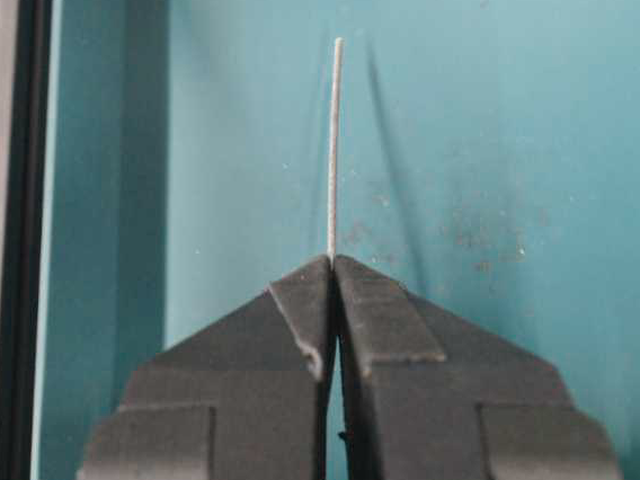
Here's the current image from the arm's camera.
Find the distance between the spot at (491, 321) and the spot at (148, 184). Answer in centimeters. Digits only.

10.3

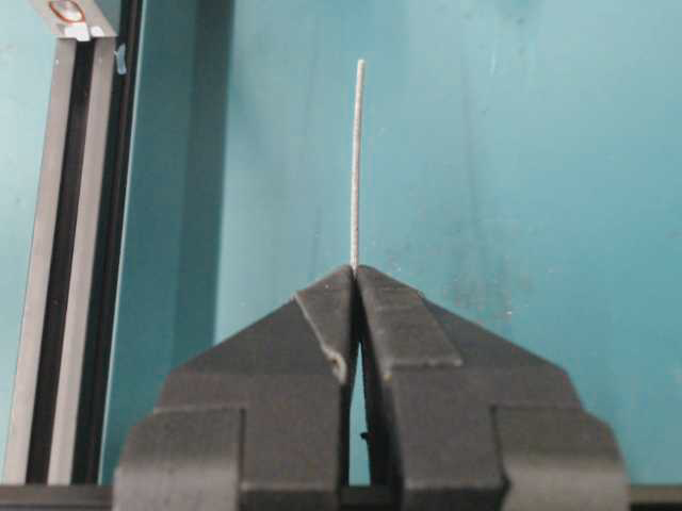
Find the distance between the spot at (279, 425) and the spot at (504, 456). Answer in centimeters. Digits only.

2.6

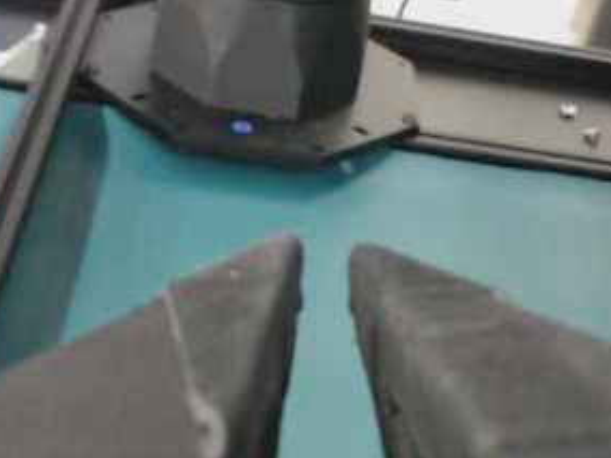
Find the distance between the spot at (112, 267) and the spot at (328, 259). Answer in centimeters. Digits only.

11.3

